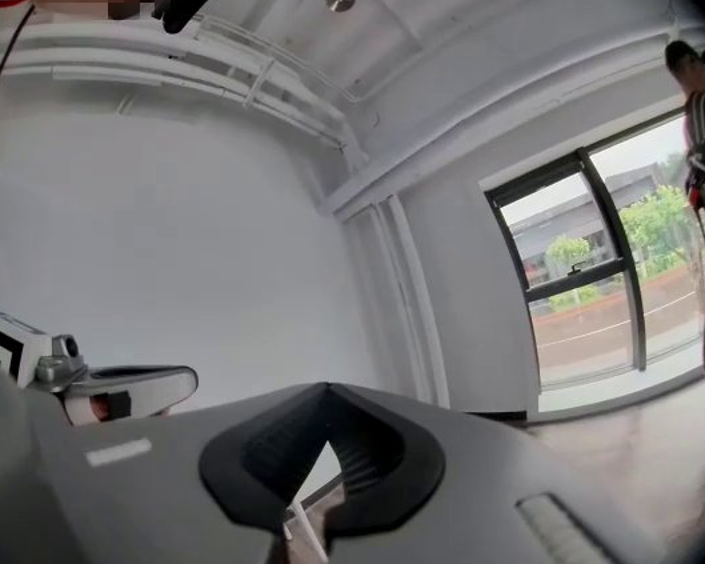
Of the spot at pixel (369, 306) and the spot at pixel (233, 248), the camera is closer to the spot at pixel (233, 248).
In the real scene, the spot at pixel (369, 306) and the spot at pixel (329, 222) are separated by 79 centimeters, point to point.
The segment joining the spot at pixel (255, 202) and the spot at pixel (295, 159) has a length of 72 centimeters.
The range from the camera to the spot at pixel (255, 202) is 117 centimeters.
